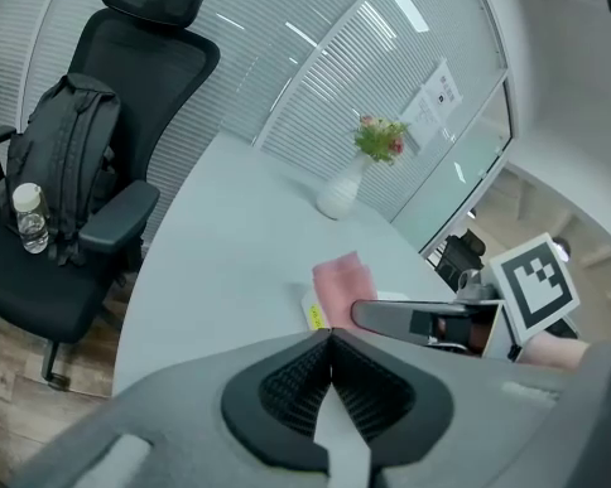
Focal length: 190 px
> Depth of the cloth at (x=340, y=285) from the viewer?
~19.6cm
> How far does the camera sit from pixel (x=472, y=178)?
~144.6cm
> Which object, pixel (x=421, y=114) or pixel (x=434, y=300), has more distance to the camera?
Pixel (x=421, y=114)
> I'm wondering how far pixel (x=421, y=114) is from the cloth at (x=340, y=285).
~118.2cm
